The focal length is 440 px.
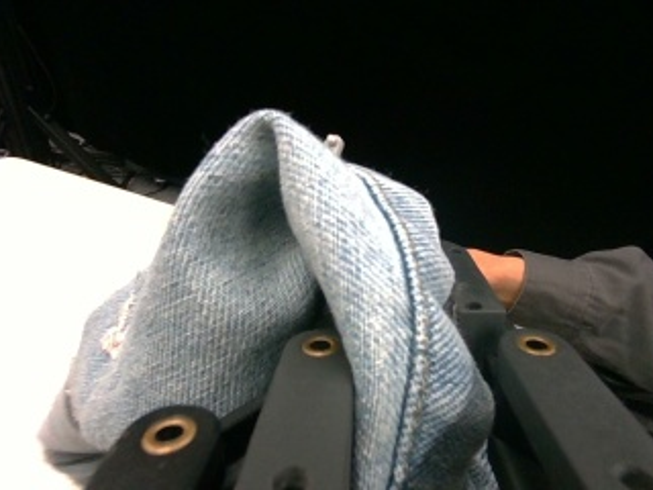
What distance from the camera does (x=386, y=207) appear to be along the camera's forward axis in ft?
0.260

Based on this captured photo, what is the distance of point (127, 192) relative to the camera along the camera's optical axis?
1.985 ft

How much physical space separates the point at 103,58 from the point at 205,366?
1223 mm

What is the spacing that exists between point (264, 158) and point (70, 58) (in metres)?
1.297

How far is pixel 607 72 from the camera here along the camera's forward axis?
687mm

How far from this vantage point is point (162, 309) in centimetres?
8.8

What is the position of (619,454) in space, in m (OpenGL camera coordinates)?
(0.034, -0.024, -0.048)

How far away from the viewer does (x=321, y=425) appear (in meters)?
0.057

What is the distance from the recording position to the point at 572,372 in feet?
0.205

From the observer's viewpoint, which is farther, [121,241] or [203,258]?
[121,241]

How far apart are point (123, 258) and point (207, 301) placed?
0.480m

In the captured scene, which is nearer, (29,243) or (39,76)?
(29,243)

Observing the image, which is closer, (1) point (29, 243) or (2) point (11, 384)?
(2) point (11, 384)

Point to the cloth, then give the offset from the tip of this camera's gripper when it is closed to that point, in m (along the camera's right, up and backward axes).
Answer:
[270,297], offset (-0.031, -0.003, 0.024)

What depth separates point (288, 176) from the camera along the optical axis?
78 mm

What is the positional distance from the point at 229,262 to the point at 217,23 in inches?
38.61

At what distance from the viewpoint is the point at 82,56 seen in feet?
3.665

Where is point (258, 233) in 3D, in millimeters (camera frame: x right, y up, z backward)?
(-13, 2, -90)
